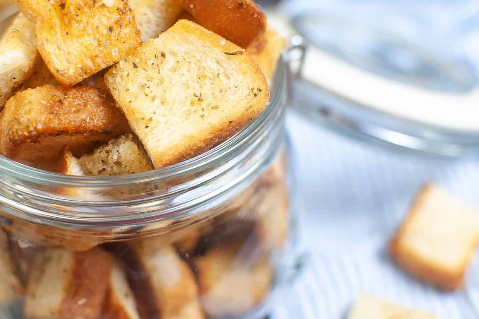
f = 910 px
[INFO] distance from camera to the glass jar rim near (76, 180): 22.8 cm
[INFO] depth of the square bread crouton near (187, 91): 24.3 cm
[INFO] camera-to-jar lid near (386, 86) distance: 38.5 cm
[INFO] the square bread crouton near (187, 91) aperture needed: 4.0 cm
